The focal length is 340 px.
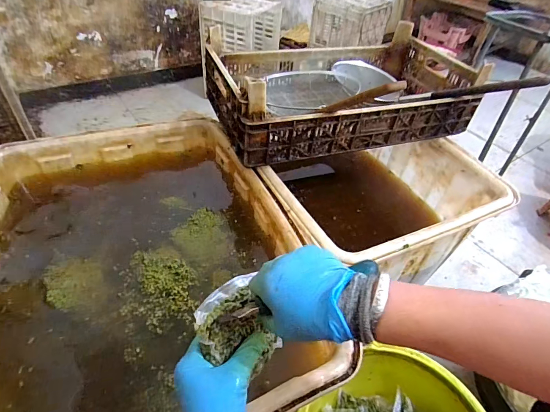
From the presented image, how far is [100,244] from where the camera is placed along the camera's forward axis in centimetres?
67.6

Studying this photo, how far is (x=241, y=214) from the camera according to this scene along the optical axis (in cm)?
77.7

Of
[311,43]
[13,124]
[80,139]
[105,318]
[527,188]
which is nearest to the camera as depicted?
[105,318]

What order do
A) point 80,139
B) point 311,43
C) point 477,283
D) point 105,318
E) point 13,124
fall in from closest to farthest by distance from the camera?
point 105,318
point 80,139
point 13,124
point 477,283
point 311,43

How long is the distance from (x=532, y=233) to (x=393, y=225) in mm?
668

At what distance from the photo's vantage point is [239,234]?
2.416 feet

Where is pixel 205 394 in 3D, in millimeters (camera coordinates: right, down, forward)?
(-68, 183, 325)

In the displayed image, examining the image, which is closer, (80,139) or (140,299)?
(140,299)

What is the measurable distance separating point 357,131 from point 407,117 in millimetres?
139

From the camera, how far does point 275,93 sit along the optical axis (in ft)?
3.35

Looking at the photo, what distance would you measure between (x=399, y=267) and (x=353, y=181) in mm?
519

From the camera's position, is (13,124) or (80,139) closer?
(80,139)

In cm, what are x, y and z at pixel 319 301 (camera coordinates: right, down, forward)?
(3.9, 8.5, 29.7)

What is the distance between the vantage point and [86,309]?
1.899ft

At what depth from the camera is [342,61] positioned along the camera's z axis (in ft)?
3.54

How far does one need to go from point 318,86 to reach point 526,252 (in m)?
1.00

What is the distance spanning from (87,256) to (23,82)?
149.0 centimetres

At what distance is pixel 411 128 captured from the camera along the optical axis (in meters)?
0.87

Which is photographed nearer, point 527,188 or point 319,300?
point 319,300

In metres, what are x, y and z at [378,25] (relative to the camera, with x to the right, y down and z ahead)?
(0.503, -0.880, 1.637)

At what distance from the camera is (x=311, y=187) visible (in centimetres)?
132.5

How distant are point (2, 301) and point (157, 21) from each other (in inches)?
67.31

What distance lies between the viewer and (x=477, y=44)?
2187 mm
